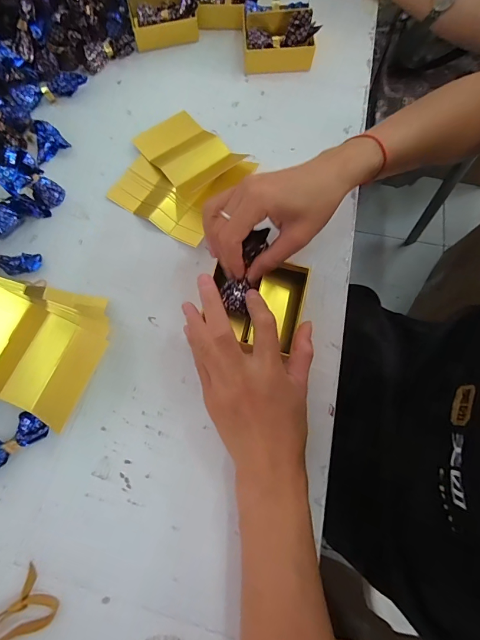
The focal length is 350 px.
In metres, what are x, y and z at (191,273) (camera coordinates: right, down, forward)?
(-0.052, -0.051, 0.365)

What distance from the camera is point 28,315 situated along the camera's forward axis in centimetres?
31.2

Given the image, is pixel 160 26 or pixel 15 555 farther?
pixel 160 26

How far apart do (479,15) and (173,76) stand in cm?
41.4

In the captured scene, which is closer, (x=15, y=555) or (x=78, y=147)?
(x=15, y=555)

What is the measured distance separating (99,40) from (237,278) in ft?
1.411

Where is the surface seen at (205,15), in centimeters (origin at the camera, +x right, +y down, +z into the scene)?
(-4.7, -42.2, 44.1)

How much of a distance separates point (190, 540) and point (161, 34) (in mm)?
577

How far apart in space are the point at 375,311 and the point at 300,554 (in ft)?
1.174

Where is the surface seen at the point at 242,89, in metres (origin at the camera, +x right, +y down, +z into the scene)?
(0.003, -0.302, 0.432)

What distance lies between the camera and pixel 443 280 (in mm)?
958

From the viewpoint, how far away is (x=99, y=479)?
31.1 centimetres

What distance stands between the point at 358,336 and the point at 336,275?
5.08 inches

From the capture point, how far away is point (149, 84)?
419 mm

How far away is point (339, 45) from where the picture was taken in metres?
0.453

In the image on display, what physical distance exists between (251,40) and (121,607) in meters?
0.585

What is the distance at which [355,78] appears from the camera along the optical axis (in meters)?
0.437

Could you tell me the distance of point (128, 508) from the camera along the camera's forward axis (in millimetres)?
305

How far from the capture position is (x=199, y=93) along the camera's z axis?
1.383 feet

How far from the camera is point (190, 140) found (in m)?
0.399

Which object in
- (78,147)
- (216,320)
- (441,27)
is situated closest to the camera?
(216,320)

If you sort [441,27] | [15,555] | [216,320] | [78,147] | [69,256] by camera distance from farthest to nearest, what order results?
[441,27]
[78,147]
[69,256]
[15,555]
[216,320]

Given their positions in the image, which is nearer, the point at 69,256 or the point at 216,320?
the point at 216,320
